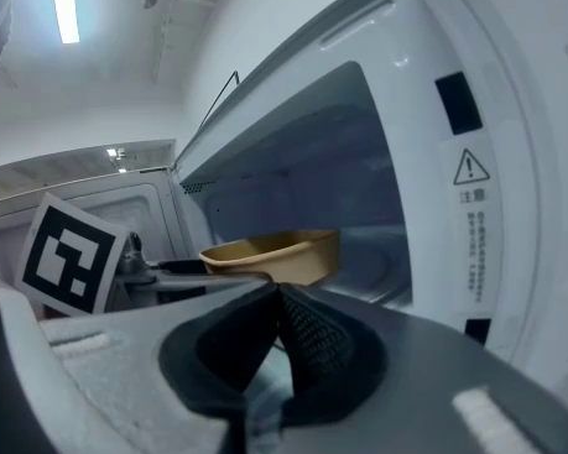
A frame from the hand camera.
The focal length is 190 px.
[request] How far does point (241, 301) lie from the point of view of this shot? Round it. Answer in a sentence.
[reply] The depth is 9 centimetres.
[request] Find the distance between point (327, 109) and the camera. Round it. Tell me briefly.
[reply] 12 centimetres or so.
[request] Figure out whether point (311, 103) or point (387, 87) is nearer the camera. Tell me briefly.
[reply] Point (387, 87), it seems.
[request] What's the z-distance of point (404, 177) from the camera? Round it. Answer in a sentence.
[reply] Point (404, 177) sits about 7 centimetres away.
